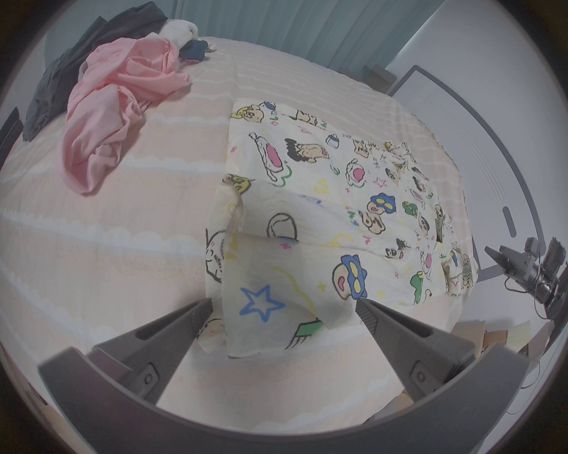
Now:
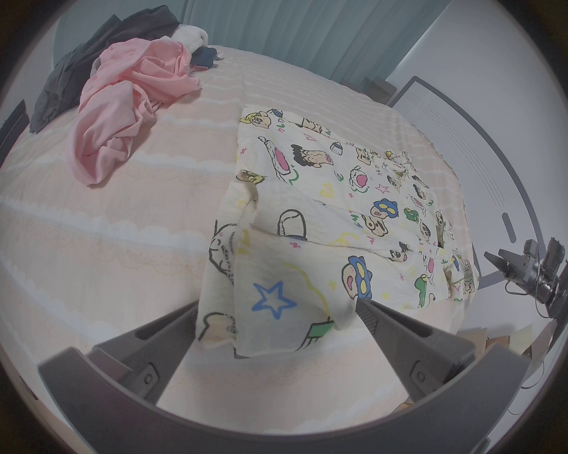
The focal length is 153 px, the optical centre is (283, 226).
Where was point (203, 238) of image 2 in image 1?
[195, 242]
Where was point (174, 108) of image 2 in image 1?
[163, 106]
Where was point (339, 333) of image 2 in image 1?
[330, 332]
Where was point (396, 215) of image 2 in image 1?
[393, 210]
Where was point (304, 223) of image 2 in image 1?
[295, 226]
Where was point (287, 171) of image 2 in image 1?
[280, 168]
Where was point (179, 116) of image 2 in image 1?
[168, 114]
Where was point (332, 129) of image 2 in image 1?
[329, 121]
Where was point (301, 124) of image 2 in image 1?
[295, 117]
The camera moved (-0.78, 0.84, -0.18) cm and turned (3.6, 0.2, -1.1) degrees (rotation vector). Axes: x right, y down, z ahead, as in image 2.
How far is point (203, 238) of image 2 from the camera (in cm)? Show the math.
Same point in image 1: (195, 242)
Lens distortion: too large to triangulate
Depth ~ 10.8 cm
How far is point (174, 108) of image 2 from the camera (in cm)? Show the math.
Same point in image 1: (163, 106)
Lens distortion: too large to triangulate
Depth ~ 15.6 cm
